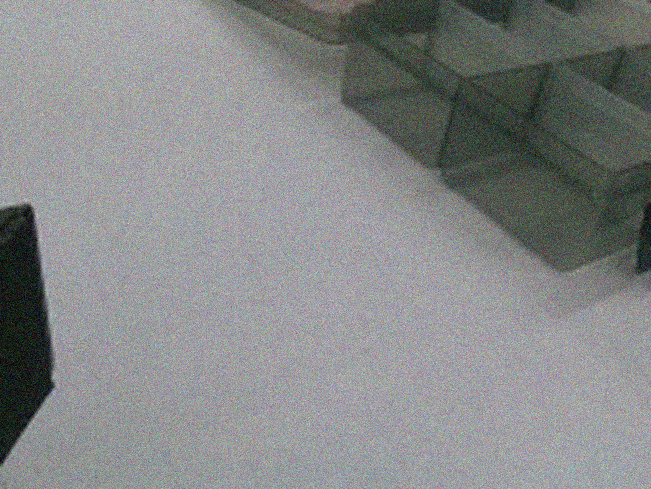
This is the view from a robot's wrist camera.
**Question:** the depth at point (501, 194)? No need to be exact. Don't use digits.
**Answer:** Ten inches

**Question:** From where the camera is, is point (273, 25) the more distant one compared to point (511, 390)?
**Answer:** Yes

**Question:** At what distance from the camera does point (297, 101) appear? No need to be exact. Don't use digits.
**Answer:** Twelve inches

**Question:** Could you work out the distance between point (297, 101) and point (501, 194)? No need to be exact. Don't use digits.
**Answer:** Four inches

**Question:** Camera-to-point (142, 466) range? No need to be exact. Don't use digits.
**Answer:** Seven inches

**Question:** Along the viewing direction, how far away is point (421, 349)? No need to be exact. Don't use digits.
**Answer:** Eight inches

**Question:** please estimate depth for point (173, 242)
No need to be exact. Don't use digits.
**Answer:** Nine inches

